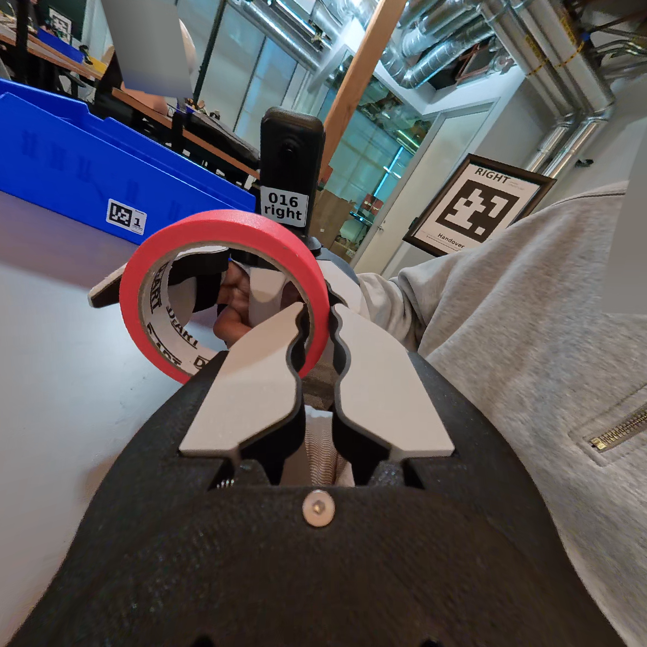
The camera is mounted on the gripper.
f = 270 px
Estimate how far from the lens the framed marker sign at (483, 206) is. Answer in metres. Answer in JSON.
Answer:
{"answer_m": 0.761}
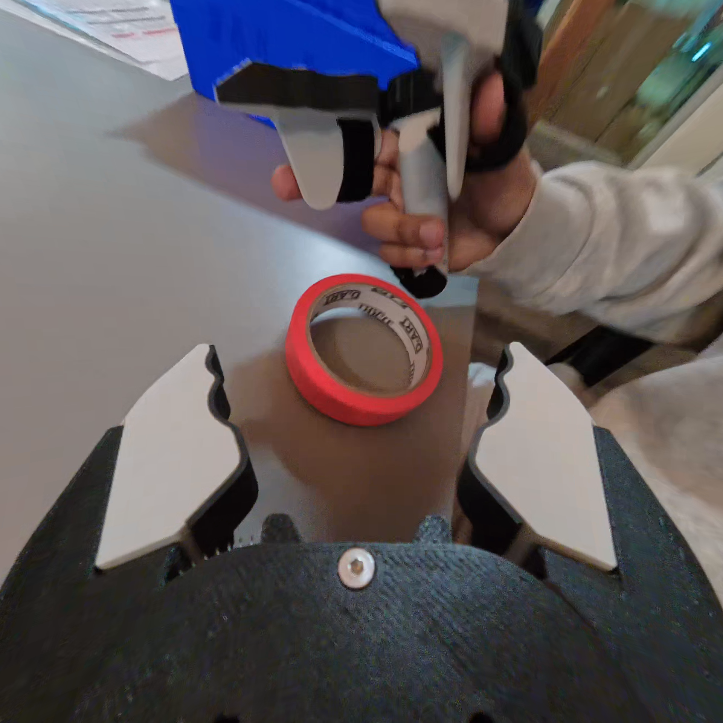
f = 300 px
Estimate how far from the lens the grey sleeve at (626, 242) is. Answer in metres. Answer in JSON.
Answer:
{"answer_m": 0.224}
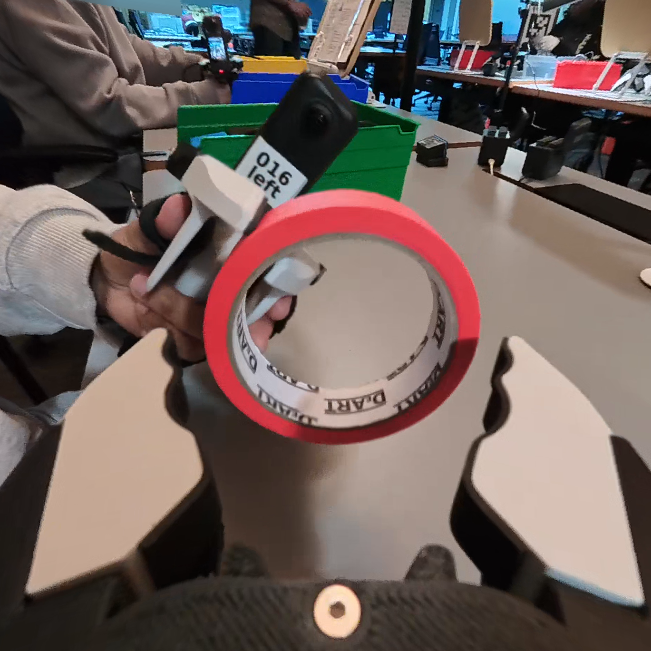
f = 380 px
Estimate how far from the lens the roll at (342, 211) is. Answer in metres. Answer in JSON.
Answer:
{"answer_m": 0.115}
